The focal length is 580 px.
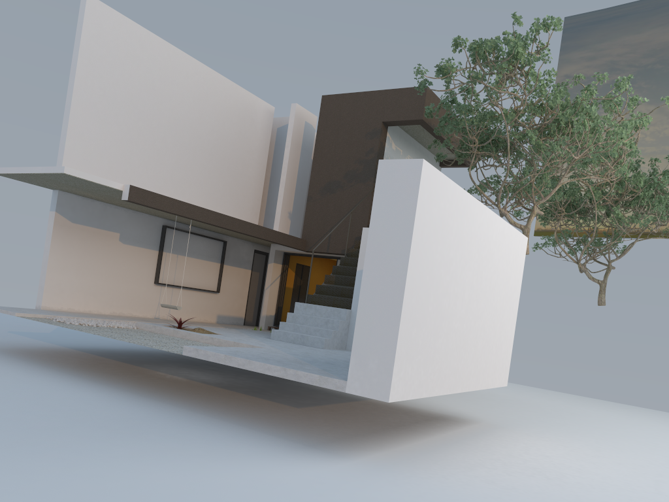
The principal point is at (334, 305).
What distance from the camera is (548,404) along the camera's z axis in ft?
42.9

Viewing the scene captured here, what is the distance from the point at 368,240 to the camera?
5.77 m

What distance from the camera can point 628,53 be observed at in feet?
70.3

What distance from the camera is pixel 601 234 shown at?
21.4 metres

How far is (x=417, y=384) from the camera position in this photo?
6.06m

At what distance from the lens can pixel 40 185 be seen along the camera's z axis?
10.2 m

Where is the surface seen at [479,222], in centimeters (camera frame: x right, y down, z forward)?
(178, -102, 708)

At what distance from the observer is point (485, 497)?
5.07m

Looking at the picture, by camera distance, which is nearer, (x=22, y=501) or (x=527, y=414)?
(x=22, y=501)

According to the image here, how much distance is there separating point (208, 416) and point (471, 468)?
9.89ft

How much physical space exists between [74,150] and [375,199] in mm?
7323

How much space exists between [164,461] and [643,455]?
6.86 meters

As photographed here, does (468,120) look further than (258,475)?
Yes

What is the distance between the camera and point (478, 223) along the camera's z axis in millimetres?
7067

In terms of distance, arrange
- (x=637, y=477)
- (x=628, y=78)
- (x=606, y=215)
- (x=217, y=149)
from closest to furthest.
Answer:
(x=637, y=477), (x=628, y=78), (x=217, y=149), (x=606, y=215)

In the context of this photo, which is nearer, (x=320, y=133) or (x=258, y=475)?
(x=258, y=475)

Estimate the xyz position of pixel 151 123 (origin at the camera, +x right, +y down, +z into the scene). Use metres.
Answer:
(-3.80, -3.79, 11.99)

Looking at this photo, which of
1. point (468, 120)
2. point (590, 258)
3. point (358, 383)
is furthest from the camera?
point (590, 258)

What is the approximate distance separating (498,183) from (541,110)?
2346 millimetres

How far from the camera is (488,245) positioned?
748 centimetres

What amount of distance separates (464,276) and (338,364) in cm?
195

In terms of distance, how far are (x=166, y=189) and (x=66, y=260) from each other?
9.14 feet

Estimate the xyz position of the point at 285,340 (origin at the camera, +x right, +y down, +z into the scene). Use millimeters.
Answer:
(-865, 627, 10249)
